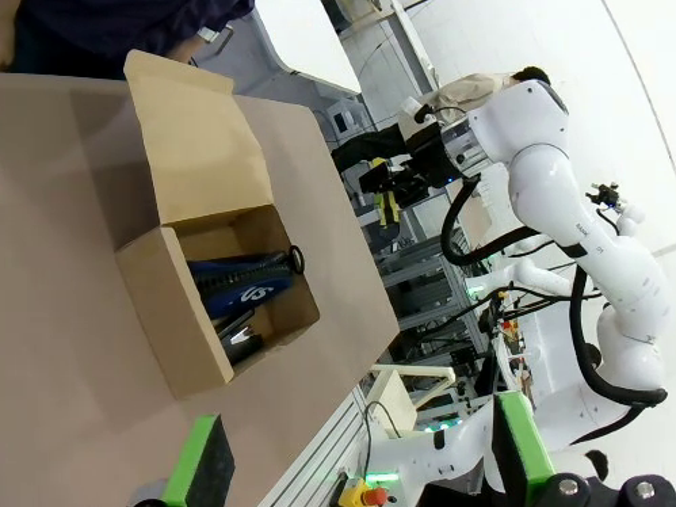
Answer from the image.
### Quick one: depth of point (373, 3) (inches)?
158.1 in

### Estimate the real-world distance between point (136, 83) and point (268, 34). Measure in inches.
28.1 in

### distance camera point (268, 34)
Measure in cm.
111.0 cm

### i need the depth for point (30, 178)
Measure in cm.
44.6 cm

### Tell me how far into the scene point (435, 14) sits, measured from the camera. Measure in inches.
157.7 in

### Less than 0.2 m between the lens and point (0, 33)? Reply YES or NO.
NO

